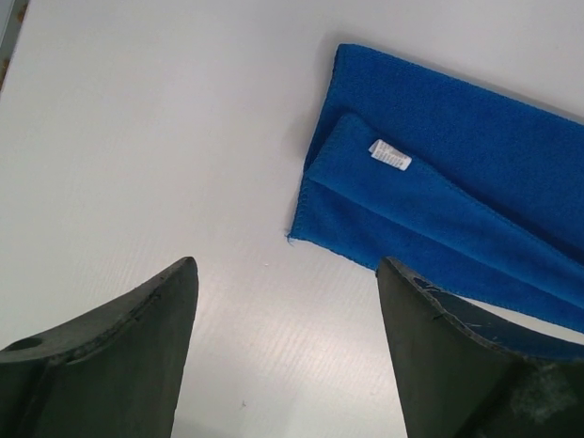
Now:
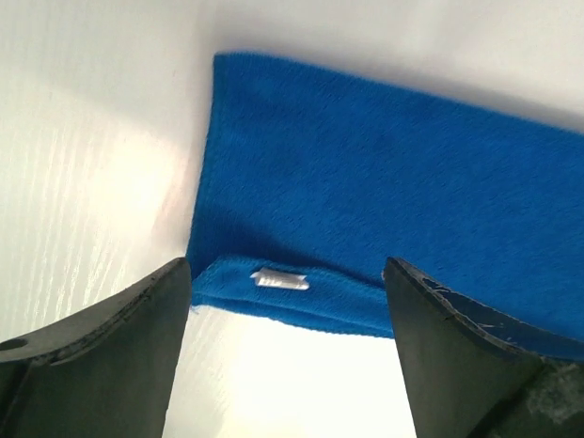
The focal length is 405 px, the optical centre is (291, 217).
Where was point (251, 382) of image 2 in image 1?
[318, 374]
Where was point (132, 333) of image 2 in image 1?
on the gripper
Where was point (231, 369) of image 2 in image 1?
[303, 360]
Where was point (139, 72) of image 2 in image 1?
[264, 119]
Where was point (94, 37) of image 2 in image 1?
[241, 99]
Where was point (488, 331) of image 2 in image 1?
on the gripper
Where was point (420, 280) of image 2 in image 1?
on the gripper
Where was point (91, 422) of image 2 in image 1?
on the gripper
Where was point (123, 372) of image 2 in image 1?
on the gripper
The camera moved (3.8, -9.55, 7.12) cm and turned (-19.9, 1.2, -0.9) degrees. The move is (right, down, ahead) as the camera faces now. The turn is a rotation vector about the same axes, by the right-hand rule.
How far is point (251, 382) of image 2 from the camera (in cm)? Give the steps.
In image 1: (318, 374)
Lens distortion: small
With the camera's turn undone = (318, 374) rotated by (19.9, -1.2, 0.9) degrees = (307, 226)
Shift in y = 226 − 382 = -156 px
Pixels from centre = 226 − 217 = 9 px
Depth = (focal length × move down − pixels from centre × move ahead) / shift = (405 × (-9.55) − 9 × 7.12) / (-156) = (-3867.75 − 64.08) / (-156) = -3931.83 / (-156) = 25.2 cm
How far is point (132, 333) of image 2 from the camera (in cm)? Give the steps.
In image 1: it moves with the camera, so can't triangulate
Depth by eye ≈ 9.4 cm
